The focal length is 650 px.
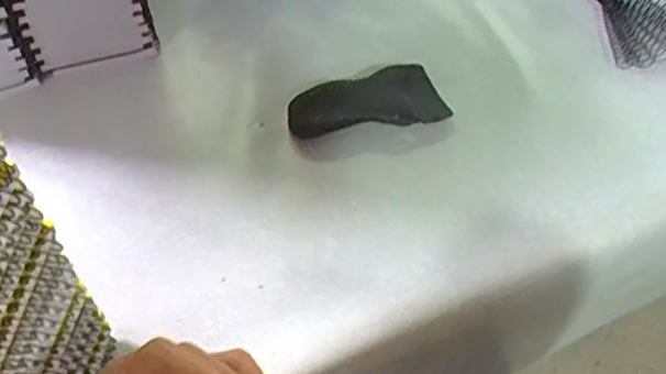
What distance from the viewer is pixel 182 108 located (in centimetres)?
50.0

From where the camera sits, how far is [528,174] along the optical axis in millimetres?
463

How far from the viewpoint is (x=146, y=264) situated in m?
0.406

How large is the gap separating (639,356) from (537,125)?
0.938 metres

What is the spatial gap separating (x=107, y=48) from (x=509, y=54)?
0.329 metres

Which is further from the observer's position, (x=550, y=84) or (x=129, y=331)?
(x=550, y=84)

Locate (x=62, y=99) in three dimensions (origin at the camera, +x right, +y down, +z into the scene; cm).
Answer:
(-20.6, -6.7, 49.4)

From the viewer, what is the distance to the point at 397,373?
1.369 feet

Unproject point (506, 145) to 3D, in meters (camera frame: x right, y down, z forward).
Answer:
(0.127, -0.030, 0.475)

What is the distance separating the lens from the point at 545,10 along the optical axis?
0.591 metres

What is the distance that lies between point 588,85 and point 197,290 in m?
0.351

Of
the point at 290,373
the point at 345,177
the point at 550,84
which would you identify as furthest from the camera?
the point at 550,84

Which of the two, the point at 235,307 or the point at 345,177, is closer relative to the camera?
the point at 235,307

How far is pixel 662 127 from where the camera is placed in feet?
1.670

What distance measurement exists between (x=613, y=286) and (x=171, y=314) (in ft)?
1.057

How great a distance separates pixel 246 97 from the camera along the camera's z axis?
0.506 metres

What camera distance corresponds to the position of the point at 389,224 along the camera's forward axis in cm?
43.6

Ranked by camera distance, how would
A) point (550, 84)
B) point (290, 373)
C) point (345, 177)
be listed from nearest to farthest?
point (290, 373) < point (345, 177) < point (550, 84)

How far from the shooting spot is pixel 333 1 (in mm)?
567

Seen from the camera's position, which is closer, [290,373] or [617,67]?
[290,373]

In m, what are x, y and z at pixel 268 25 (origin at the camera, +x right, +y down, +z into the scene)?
(-0.055, -0.138, 0.554)

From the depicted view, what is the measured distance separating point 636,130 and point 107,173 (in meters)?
0.398

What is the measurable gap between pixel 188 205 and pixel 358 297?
0.431 feet
